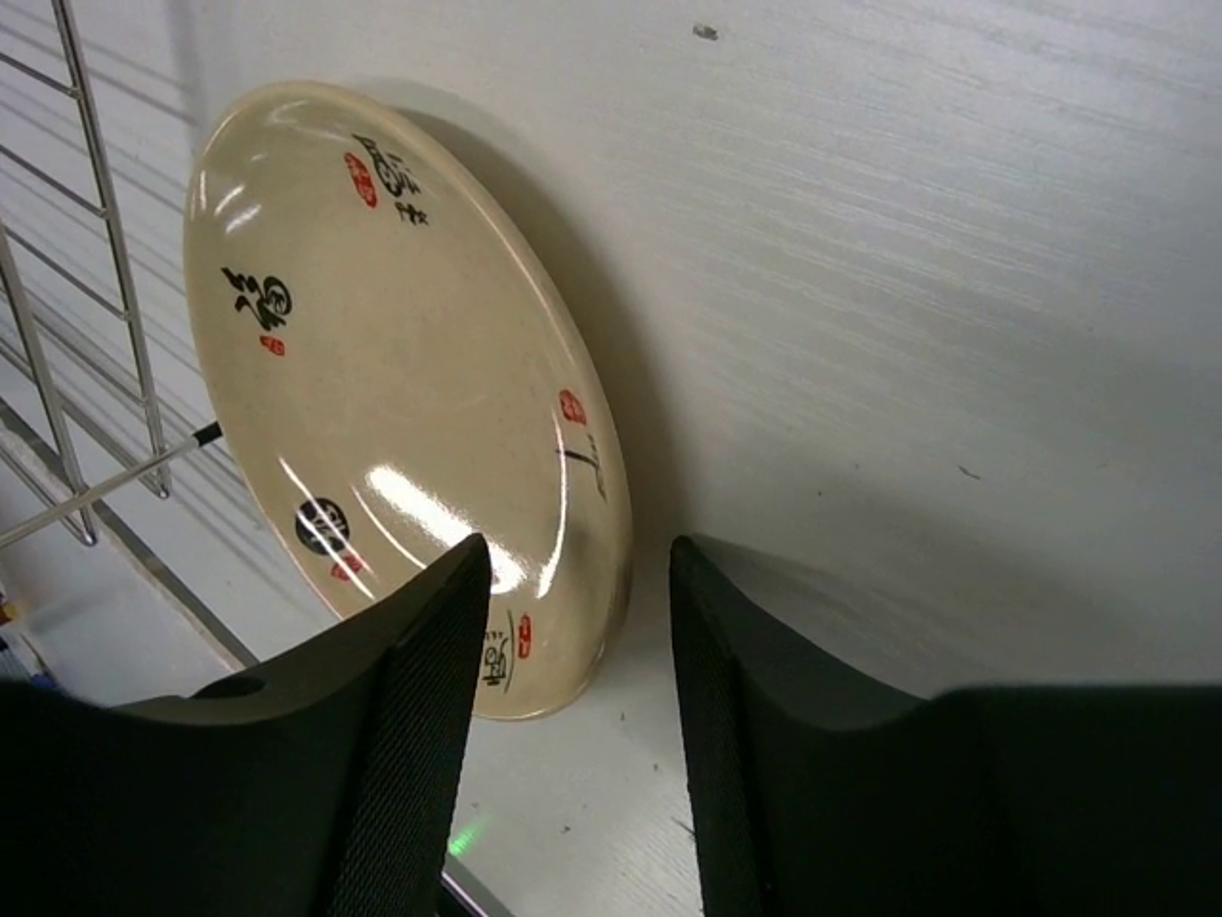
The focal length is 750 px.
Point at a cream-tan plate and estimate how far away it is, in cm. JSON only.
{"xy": [405, 390], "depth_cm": 18.3}
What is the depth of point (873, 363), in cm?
11.1
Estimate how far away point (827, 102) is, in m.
0.100
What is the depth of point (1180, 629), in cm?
9.9
